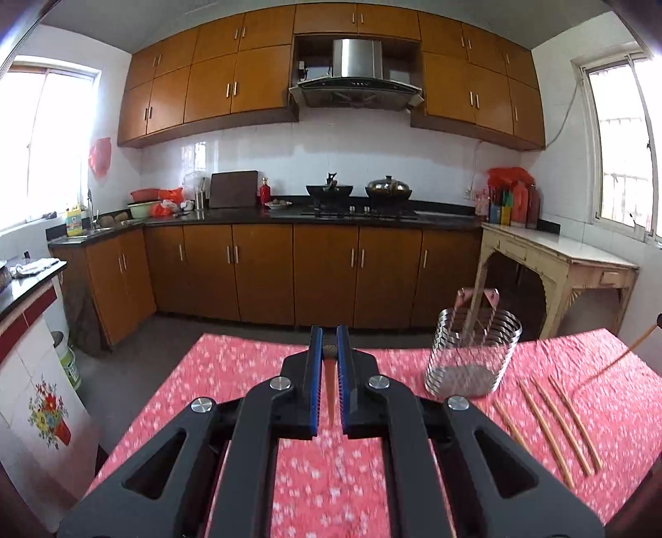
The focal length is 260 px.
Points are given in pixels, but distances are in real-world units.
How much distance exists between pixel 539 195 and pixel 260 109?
2.22m

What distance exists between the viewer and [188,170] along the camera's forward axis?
6.117 ft

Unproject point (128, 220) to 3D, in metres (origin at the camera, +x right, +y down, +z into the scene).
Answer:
(-1.683, -0.402, 1.606)

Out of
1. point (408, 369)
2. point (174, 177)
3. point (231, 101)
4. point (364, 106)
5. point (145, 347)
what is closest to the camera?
point (408, 369)

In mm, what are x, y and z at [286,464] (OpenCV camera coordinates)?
(-53, 237, 241)

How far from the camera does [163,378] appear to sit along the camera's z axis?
3.356 feet

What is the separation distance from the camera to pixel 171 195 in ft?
5.86

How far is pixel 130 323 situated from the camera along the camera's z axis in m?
1.33

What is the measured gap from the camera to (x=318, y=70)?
1585 millimetres

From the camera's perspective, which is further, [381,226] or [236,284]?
[236,284]

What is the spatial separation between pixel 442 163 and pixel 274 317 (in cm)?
171.8

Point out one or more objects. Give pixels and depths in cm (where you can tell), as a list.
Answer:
- steel wire utensil holder (474,354)
- tiled counter (28,331)
- chopstick (330,388)
- red flowered tablecloth (247,372): 40.2 cm

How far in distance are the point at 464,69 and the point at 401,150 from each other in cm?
85.9

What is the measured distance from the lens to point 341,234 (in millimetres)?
1421

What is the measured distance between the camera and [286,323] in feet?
5.33

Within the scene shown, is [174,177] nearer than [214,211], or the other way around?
[214,211]

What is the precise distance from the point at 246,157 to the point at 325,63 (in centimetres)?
102.1

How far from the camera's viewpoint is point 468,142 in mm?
1704
